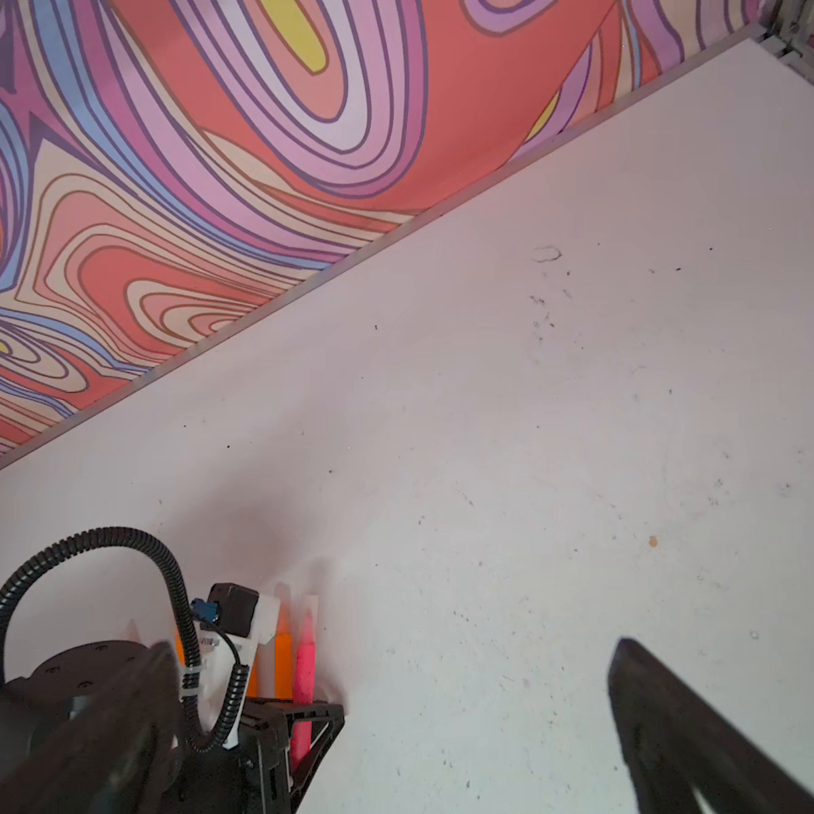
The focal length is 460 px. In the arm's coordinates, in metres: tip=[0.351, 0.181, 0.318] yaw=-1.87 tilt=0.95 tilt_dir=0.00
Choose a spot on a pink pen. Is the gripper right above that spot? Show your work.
Pink pen: at (306, 654)
Going straight down, the gripper lands at: (531, 634)
Offset right in the image ≈ -0.195 m
Offset up in the image ≈ -0.013 m
Image right, in the arm's axes = (cos(yaw), sin(yaw)) = (cos(-1.87), sin(-1.87)) = (-0.295, -0.956)
Image up, in the arm's axes = (-sin(yaw), cos(yaw)) = (0.956, -0.295)
Move = offset right × image right + offset up × image up = -0.195 × (-0.295, -0.956) + (-0.013) × (0.956, -0.295) = (0.045, 0.190) m
New position = tip + move = (0.351, 0.181) + (0.045, 0.190) = (0.396, 0.371) m
Distance to move = √(0.045² + 0.190²) = 0.195 m
Lined up (within 0.02 m)? 0.195 ≥ 0.02, so no
